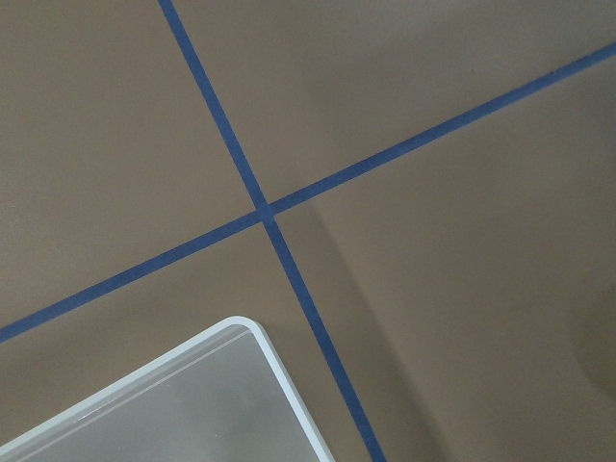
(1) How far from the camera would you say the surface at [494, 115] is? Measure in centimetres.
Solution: 36.1 centimetres
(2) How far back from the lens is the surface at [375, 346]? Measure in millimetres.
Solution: 340 millimetres
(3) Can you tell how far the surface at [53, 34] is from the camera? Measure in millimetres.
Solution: 354 millimetres
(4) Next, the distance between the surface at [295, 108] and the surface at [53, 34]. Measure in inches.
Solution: 7.9 inches
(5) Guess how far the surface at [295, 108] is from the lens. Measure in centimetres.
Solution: 35.6 centimetres
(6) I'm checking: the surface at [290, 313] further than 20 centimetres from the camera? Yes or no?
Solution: yes
